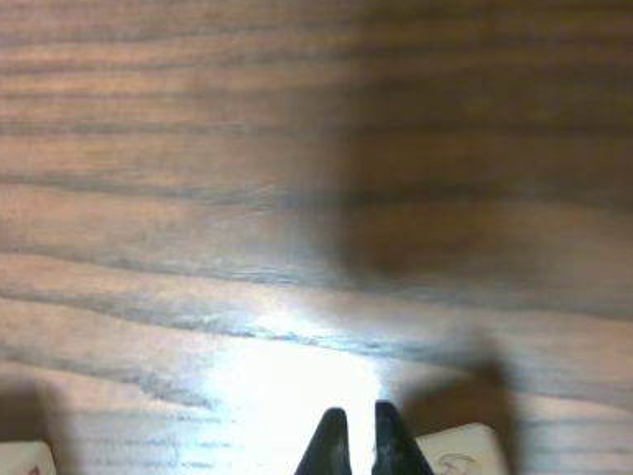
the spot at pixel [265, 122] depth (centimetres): 12.2
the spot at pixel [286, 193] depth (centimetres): 12.3
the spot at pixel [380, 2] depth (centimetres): 11.4
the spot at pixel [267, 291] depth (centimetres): 12.8
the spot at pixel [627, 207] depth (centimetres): 11.1
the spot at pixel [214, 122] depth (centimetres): 12.4
